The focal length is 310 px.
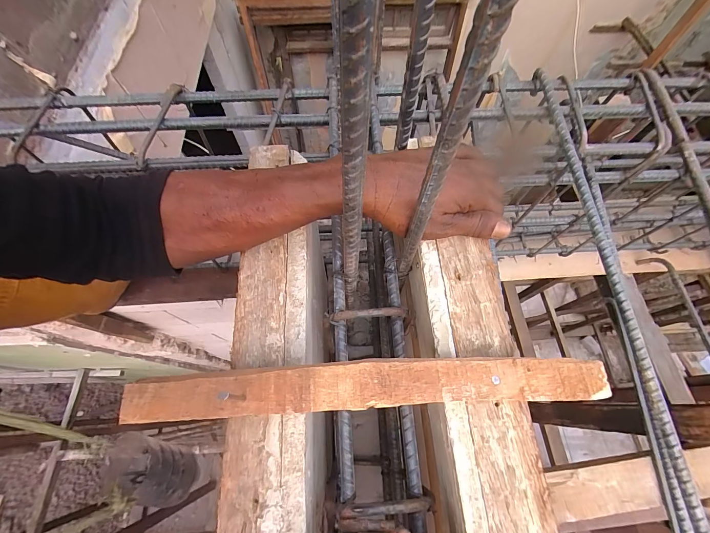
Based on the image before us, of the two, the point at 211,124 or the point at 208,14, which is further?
the point at 208,14

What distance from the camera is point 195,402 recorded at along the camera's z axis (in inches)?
8.50

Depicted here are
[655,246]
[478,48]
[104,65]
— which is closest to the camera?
[478,48]

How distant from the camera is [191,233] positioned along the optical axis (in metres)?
0.248

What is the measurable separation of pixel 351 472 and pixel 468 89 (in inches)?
10.66

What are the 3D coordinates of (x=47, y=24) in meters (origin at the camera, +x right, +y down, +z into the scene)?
(-0.870, -0.684, 0.877)

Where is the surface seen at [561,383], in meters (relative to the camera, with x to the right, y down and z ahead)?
(0.142, 0.081, 0.213)

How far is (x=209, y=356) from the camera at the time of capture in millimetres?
1843

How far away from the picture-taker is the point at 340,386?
21.7cm

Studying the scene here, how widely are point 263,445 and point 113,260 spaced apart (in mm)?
190

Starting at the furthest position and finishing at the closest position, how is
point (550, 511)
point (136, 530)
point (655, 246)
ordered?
point (136, 530) → point (655, 246) → point (550, 511)

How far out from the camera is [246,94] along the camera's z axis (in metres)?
0.419

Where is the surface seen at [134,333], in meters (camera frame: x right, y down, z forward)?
(-0.800, 0.245, 1.125)

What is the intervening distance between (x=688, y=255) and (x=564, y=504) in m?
0.618

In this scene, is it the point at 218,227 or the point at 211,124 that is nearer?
the point at 218,227

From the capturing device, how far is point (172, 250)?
25.8 cm

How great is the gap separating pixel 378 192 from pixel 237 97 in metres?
0.310

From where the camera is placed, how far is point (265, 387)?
21.8 centimetres

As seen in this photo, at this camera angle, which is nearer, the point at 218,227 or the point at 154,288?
the point at 218,227

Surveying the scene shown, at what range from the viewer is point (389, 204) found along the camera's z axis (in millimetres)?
244

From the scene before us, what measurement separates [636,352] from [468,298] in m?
0.217

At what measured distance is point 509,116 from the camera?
1.362 ft

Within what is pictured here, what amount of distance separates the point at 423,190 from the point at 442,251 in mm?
90
